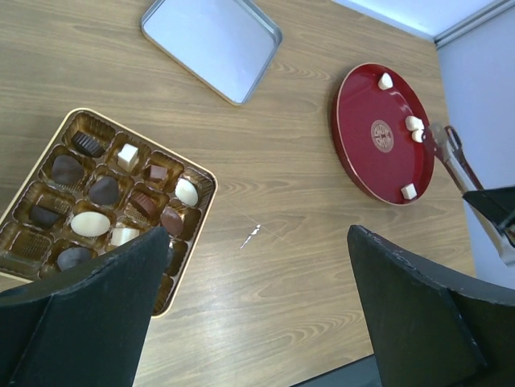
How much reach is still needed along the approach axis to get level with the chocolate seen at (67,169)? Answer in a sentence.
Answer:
Along where the gripper points, the separation between its tips and the chocolate seen at (67,169) is 15.7 centimeters.
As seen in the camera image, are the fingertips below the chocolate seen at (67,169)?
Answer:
Yes.
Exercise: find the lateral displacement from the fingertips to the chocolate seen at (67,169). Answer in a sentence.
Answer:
I need to move sideways to line up with the chocolate seen at (67,169), and the move is 20.7 centimeters to the left.
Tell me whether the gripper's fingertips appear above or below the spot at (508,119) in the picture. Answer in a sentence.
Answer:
In the picture, the gripper's fingertips are below the spot at (508,119).
